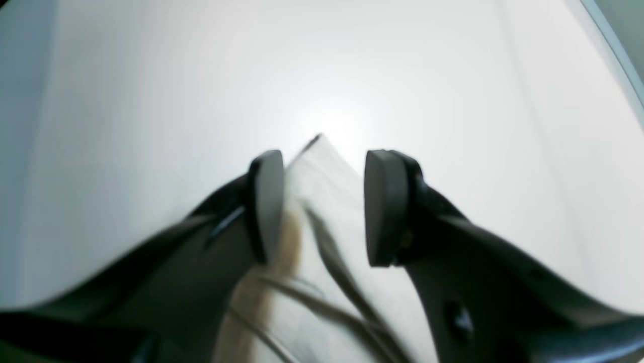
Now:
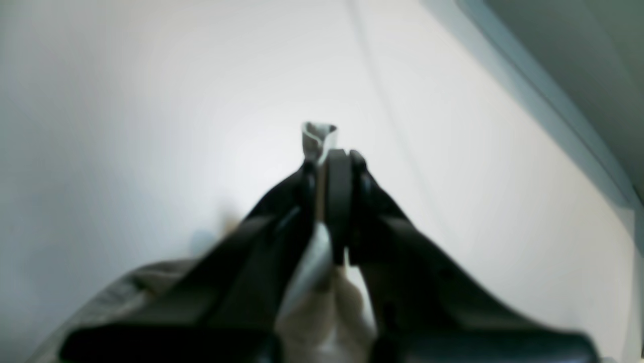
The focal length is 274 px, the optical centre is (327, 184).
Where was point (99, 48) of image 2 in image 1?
out of view
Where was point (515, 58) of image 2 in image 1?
[618, 32]
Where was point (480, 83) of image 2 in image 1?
[586, 48]
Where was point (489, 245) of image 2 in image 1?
[588, 190]
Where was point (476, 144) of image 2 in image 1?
[580, 101]
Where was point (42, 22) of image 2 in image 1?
out of view
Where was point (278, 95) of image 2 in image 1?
[424, 20]
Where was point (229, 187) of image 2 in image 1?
[390, 85]
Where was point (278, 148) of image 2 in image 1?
[425, 63]
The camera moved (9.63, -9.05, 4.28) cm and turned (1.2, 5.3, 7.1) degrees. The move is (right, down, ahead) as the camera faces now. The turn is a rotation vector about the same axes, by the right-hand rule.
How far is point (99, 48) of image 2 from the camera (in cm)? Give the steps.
Same point in image 1: out of view, so can't triangulate
Estimated depth ≈ 19.7 cm
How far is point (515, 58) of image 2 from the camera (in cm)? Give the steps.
Same point in image 1: (618, 32)
Lens distortion: too large to triangulate
Estimated depth ≈ 43.8 cm
